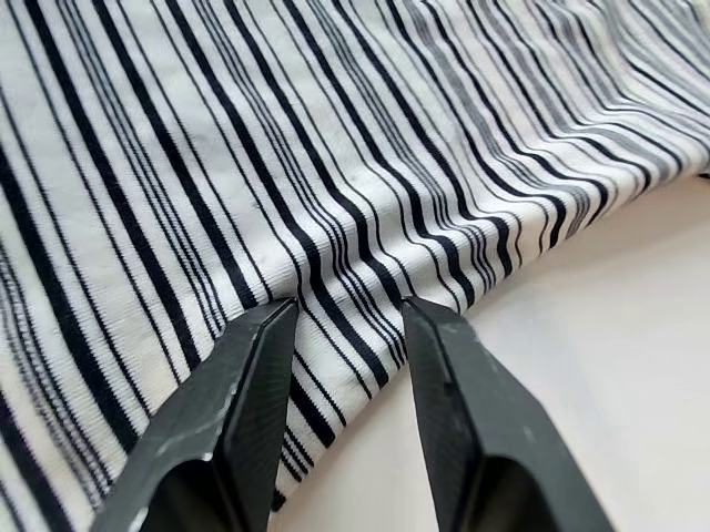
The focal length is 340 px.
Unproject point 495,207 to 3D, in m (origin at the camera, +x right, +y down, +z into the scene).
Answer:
(0.054, -0.030, 0.128)

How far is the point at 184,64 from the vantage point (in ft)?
0.337

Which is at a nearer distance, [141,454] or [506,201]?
[141,454]

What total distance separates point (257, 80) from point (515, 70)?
108 millimetres

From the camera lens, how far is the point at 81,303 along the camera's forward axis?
0.275ft

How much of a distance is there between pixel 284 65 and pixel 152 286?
8.3 centimetres

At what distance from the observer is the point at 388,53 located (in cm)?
12.7

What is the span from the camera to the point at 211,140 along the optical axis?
101mm

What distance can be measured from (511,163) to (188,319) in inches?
5.17

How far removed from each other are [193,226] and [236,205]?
0.014 meters

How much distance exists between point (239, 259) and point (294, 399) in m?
0.044

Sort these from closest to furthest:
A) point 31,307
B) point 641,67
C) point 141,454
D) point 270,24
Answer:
point 141,454, point 31,307, point 270,24, point 641,67

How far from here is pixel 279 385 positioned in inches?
3.11

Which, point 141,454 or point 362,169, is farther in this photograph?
point 362,169

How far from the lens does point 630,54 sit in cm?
16.2

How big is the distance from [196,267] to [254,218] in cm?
2.2

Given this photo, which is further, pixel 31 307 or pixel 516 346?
pixel 516 346

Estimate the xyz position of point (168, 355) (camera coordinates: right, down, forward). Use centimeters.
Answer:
(-4.9, 1.8, 8.9)

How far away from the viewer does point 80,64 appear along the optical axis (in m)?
0.094

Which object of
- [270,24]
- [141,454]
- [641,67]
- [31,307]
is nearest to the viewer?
[141,454]

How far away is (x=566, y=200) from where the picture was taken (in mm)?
128

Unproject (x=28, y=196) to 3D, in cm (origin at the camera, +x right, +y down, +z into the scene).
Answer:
(-8.2, -2.3, 8.5)

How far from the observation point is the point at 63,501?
0.077 meters
